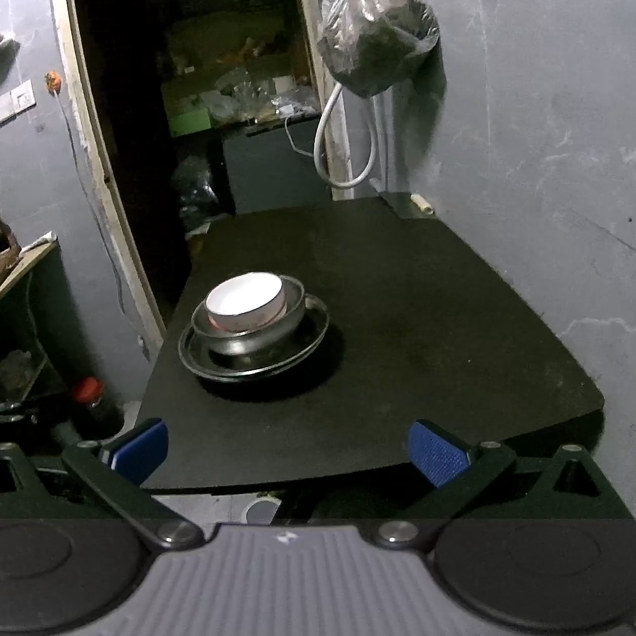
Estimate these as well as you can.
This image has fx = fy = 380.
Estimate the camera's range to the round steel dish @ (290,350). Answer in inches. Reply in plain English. In this image, the depth of the round steel dish @ (290,350) is roughly 15.0 inches.
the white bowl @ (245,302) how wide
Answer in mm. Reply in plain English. Edge to edge, the white bowl @ (245,302) spans 81 millimetres.
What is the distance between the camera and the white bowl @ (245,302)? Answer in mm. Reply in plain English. From where the picture was taken, the white bowl @ (245,302) is about 383 millimetres away.
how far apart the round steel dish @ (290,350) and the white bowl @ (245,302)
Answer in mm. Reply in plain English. Measured point to point, the round steel dish @ (290,350) and the white bowl @ (245,302) are 67 millimetres apart.
